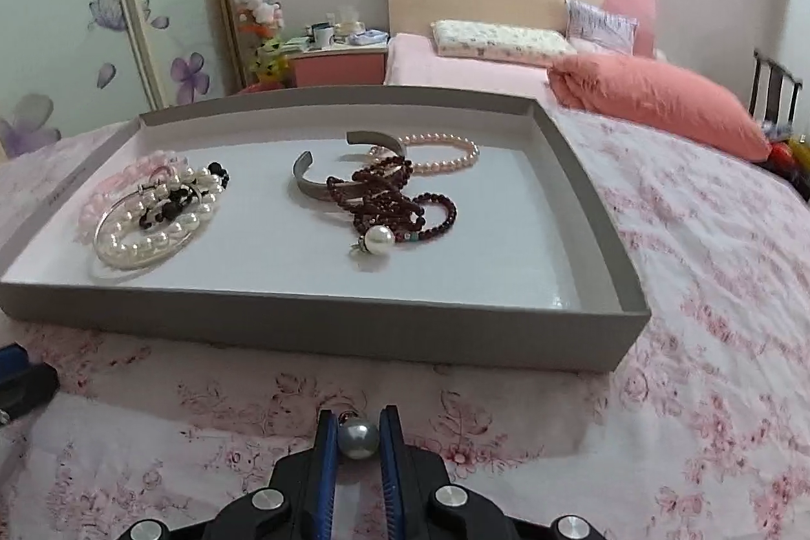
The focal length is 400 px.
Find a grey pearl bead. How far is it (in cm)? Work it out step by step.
Location: (358, 439)
Edges: (358, 416), (358, 460)
Apparent size = 460 - 416 = 44 px
True size ≈ 1.4 cm
Distance from the camera = focal length · true size / apparent size = 400 · 1.4 / 44 = 12.7 cm
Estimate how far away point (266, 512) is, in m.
0.072
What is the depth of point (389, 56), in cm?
149.3
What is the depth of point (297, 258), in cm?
18.4
